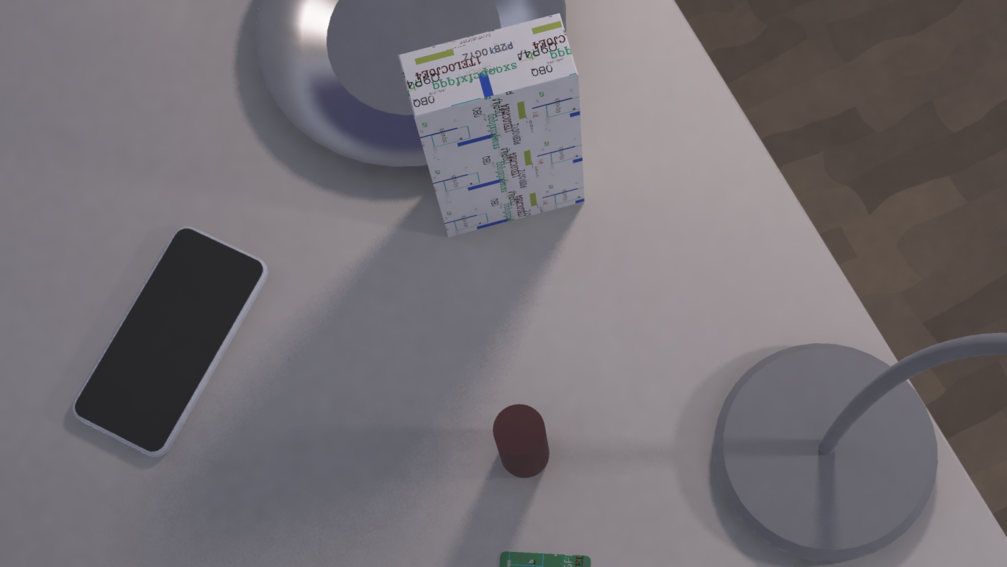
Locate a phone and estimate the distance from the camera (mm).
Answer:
(170, 341), 982 mm

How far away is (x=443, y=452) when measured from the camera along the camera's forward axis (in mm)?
955

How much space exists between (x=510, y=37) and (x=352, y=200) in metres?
0.21

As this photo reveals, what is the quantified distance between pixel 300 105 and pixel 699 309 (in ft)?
0.95

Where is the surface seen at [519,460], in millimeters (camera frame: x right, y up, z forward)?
(9, -102, 902)

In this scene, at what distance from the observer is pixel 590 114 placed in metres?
1.02

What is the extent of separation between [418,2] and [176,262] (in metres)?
0.24

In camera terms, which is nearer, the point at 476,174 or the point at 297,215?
the point at 476,174

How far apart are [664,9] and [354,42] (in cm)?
20.8

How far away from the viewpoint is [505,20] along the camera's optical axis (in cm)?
104.2

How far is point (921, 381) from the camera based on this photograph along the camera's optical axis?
67.75 inches

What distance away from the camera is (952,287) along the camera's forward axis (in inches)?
69.03

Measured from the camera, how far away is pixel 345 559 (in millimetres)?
938

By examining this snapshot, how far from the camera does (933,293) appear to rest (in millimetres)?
1753

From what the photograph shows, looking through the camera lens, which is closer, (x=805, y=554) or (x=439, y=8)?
(x=805, y=554)

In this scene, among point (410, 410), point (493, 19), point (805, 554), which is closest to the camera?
point (805, 554)

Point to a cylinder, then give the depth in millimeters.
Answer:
(521,440), 891 millimeters

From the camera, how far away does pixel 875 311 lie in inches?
68.91

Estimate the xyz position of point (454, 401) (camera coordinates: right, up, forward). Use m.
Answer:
(-0.030, -0.073, 0.965)
